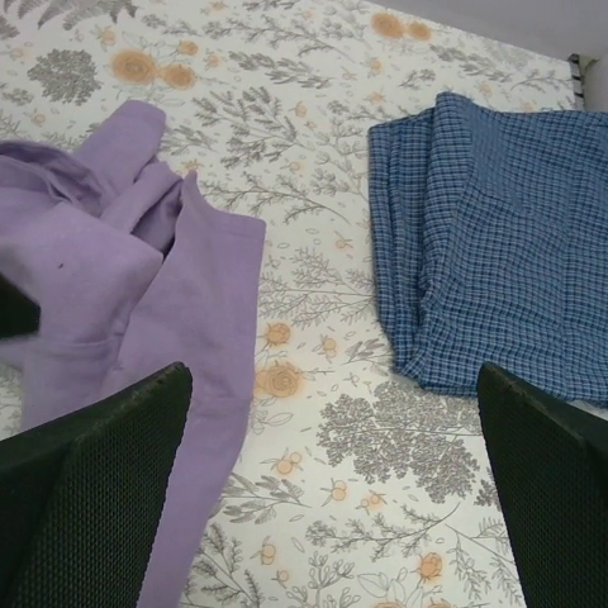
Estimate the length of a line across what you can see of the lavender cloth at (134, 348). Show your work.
True size ≈ 18.2 cm
Edge pixels: (24, 397), (256, 296)
Size in the image = √((256 - 24)² + (397 - 296)²) = 253 px
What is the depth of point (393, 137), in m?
0.502
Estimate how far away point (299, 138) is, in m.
0.488
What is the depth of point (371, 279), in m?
0.457
